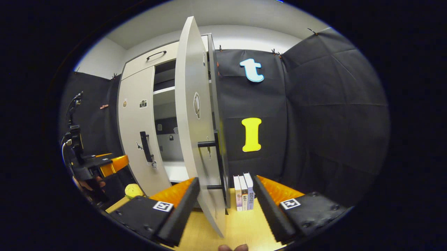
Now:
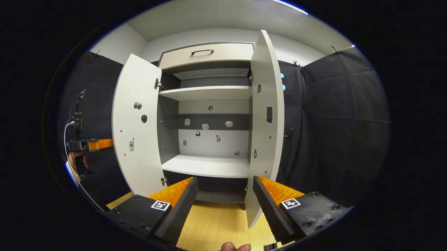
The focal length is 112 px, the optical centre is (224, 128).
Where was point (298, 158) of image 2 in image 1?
[288, 153]
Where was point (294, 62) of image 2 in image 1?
[273, 51]
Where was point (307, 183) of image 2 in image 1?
[302, 180]
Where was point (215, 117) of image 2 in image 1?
hidden
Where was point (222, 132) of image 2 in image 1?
hidden
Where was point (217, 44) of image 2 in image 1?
[171, 44]
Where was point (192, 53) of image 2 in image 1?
[148, 58]
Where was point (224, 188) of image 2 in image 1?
hidden
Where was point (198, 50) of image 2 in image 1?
[152, 54]
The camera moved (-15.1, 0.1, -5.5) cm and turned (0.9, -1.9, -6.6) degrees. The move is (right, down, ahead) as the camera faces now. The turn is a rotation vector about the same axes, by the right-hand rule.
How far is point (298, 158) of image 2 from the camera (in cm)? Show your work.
In image 1: (288, 153)
Lens distortion: too large to triangulate
Estimated depth ≈ 85.6 cm
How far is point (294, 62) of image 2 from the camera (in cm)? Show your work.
In image 1: (273, 51)
Lens distortion: too large to triangulate
Estimated depth ≈ 84.7 cm
